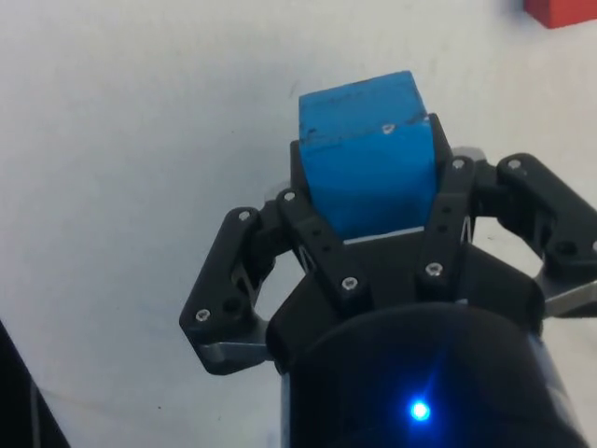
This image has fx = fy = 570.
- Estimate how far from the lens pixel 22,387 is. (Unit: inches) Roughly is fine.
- The depth is 24in.
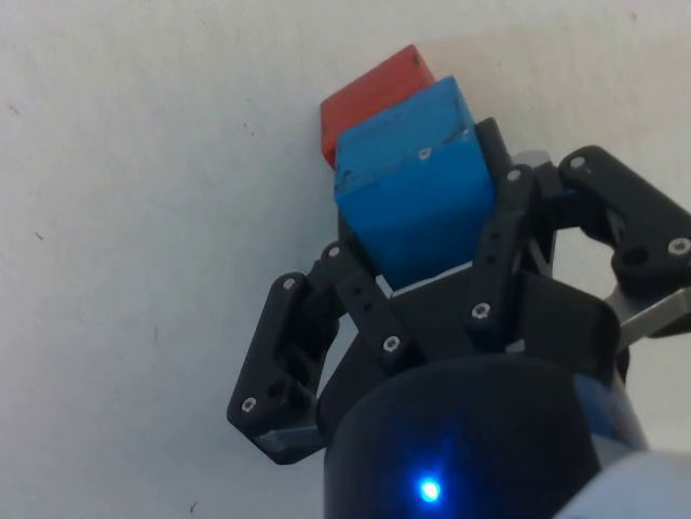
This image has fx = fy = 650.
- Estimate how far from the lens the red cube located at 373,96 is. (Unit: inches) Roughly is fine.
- The depth is 11in.
